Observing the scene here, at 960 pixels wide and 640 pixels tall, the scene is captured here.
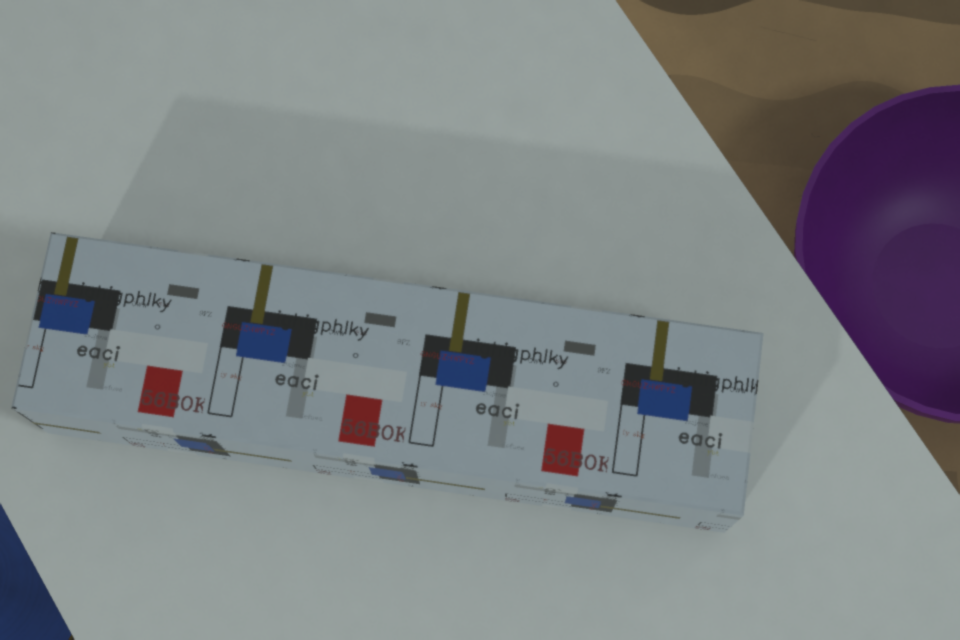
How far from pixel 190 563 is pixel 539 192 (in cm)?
14.2

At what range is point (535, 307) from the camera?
1.371ft

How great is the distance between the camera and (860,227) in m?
0.762

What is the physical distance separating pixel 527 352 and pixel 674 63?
409mm

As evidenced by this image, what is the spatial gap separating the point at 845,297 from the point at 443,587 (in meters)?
0.373

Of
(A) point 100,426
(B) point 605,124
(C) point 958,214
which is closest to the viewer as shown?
(A) point 100,426

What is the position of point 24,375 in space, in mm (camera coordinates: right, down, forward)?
(-117, 14, 415)

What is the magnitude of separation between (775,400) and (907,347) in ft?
1.063

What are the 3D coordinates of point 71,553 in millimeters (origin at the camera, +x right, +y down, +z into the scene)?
(-111, 63, 440)

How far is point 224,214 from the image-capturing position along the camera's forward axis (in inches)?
18.26

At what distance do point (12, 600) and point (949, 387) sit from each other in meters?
0.420

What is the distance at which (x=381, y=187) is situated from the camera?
1.527ft

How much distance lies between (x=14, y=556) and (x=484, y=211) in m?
0.226

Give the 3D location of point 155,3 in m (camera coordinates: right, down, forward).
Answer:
(-0.096, -0.094, 0.480)

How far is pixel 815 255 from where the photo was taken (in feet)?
2.433

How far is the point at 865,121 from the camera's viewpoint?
28.32 inches

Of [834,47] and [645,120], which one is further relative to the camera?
[834,47]

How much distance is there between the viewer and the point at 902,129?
0.743 m

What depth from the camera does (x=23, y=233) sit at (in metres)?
0.463

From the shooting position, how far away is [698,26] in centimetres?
79.7

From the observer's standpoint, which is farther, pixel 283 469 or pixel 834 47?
pixel 834 47

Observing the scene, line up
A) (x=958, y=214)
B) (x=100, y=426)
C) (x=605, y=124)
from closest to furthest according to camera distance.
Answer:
(x=100, y=426) < (x=605, y=124) < (x=958, y=214)

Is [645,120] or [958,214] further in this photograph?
[958,214]
